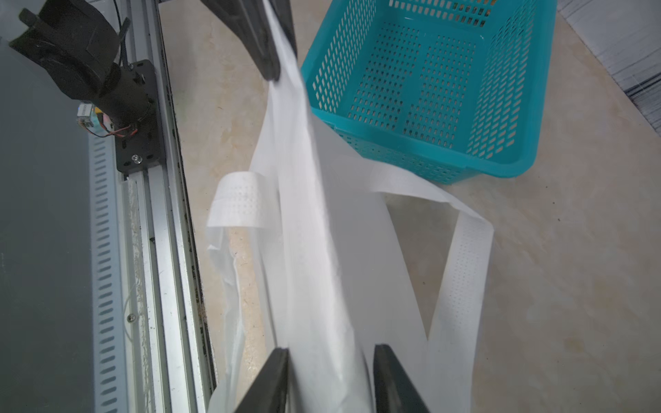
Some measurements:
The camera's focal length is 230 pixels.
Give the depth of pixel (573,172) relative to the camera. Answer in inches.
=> 12.9 in
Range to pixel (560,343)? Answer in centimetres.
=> 27.1 cm
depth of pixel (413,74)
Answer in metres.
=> 0.380 m
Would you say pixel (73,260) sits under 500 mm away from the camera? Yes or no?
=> yes
